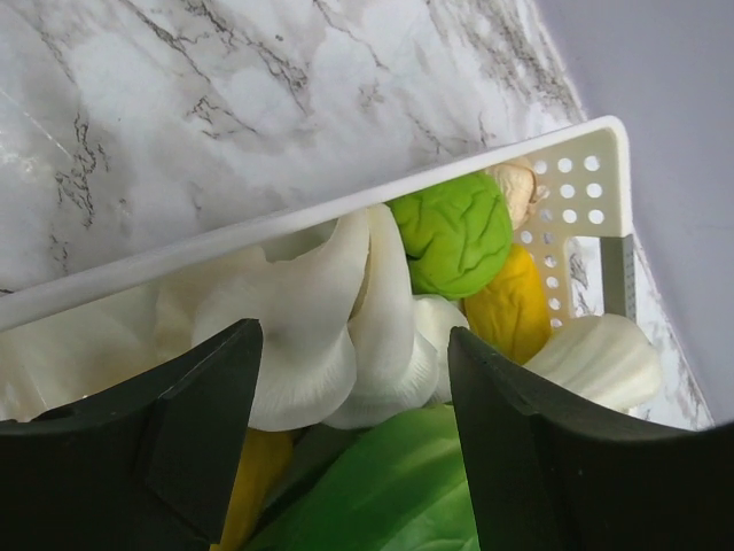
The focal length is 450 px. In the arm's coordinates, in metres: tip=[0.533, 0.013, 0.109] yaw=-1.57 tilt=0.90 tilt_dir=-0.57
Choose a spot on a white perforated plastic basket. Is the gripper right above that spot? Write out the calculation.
White perforated plastic basket: at (587, 154)
Where the gripper would land: (330, 328)
Gap right in the image ≈ 0.159 m
Gap up in the image ≈ 0.071 m
Image right, in the arm's axes = (cos(yaw), sin(yaw)) = (cos(-1.57), sin(-1.57)) = (0.001, -1.000)
Image up, in the arm's axes = (-sin(yaw), cos(yaw)) = (1.000, 0.001)
Move = gap right * image right + gap up * image up = 0.159 * (0.001, -1.000) + 0.071 * (1.000, 0.001) = (0.071, -0.159) m
Target = tip + move = (0.533, 0.013) + (0.071, -0.159) = (0.604, -0.146) m
Length of the move = sqrt(0.071^2 + (-0.159)^2) = 0.174 m
Lined up (within 0.02 m)? 0.174 >= 0.02, so no
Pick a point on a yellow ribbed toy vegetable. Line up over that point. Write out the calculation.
Yellow ribbed toy vegetable: at (508, 312)
Where the gripper would land: (330, 328)
Gap right in the image ≈ 0.133 m
Gap up in the image ≈ -0.017 m, ignoring height (the point only appears above the landing spot because of the viewpoint)
Image right, in the arm's axes = (cos(yaw), sin(yaw)) = (cos(-1.57), sin(-1.57)) = (0.001, -1.000)
Image up, in the arm's axes = (-sin(yaw), cos(yaw)) = (1.000, 0.001)
Move = gap right * image right + gap up * image up = 0.133 * (0.001, -1.000) + (-0.017) * (1.000, 0.001) = (-0.017, -0.133) m
Target = tip + move = (0.533, 0.013) + (-0.017, -0.133) = (0.516, -0.120) m
Length of the move = sqrt((-0.017)^2 + (-0.133)^2) = 0.134 m
Lined up before the move (within 0.02 m)? 0.134 >= 0.02, so no
